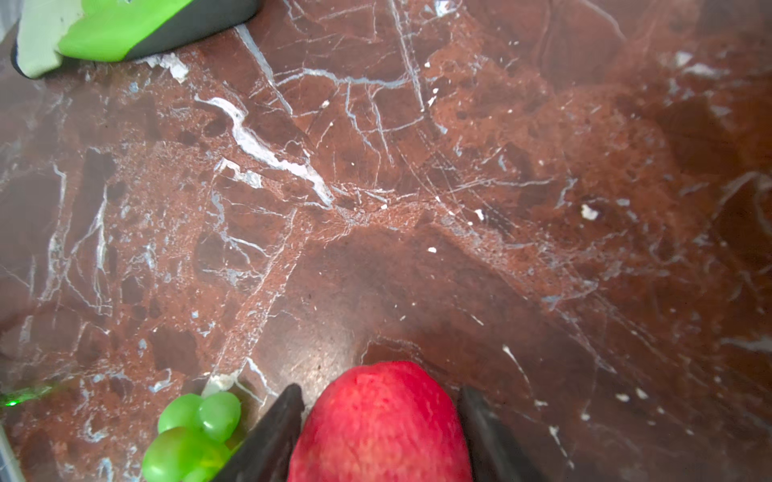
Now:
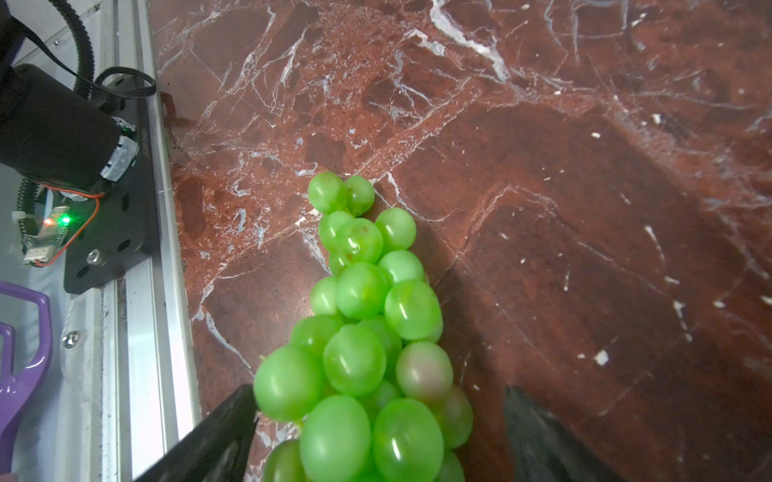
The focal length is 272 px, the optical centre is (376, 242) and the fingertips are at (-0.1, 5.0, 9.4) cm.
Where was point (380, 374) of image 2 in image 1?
out of view
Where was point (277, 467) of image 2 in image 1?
out of view
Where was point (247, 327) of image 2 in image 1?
out of view
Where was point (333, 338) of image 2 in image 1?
out of view
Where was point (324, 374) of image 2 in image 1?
out of view
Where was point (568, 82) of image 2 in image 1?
[390, 191]
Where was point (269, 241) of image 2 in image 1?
out of view
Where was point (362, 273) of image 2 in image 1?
out of view
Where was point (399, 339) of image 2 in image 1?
out of view
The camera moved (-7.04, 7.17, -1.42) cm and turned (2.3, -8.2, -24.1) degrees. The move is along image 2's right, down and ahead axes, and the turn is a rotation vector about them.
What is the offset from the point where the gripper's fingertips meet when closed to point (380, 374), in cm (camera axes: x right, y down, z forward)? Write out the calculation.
In image 1: out of view, so can't triangulate
Estimated depth ≈ 7.6 cm
Right of the camera ≈ 0.1 cm
Down from the camera ≈ 3.5 cm
From the fingertips = (right, down, depth) − fingertips = (0.1, 3.5, 7.6) − (-0.1, 5.0, 9.4) = (0.2, -1.5, -1.8) cm
Between the fingers? no
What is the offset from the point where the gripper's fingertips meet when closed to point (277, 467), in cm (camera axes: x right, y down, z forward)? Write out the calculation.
In image 1: out of view, so can't triangulate
Estimated depth ≈ 9.0 cm
Right of the camera ≈ -3.2 cm
Down from the camera ≈ 7.0 cm
From the fingertips = (right, down, depth) − fingertips = (-3.2, 7.0, 9.0) − (-0.1, 5.0, 9.4) = (-3.1, 2.0, -0.4) cm
Between the fingers? maybe
